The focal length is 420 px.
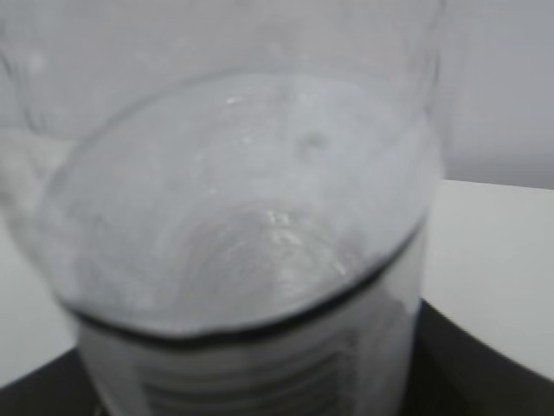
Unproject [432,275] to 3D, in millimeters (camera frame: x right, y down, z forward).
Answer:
(96, 52, 267)

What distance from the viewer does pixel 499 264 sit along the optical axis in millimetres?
268

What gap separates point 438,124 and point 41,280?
0.31 m

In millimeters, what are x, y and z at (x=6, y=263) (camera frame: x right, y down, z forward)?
(-198, 52, 312)

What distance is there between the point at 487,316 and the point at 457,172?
0.502 feet

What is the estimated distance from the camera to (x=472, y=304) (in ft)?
0.81

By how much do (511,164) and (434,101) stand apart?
85 mm

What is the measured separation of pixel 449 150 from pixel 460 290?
0.14 meters

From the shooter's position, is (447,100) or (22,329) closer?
(22,329)

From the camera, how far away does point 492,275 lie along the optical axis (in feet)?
0.86

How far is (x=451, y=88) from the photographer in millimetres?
320

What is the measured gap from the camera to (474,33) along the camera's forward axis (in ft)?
0.97

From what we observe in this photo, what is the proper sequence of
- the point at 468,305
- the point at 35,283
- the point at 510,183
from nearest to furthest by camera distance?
the point at 468,305 → the point at 35,283 → the point at 510,183

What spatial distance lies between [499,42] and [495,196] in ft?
0.36

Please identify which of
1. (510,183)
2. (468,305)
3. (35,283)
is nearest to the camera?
(468,305)

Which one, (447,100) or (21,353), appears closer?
(21,353)

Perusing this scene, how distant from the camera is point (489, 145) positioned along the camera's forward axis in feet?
1.12

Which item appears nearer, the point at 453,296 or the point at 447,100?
the point at 453,296

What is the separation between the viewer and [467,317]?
0.788 feet

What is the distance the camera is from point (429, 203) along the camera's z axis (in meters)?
0.32

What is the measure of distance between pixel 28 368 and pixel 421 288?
0.761 feet

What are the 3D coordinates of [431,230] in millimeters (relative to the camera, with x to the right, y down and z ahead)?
(106, 27, 297)

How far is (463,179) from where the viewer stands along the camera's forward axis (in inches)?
14.32
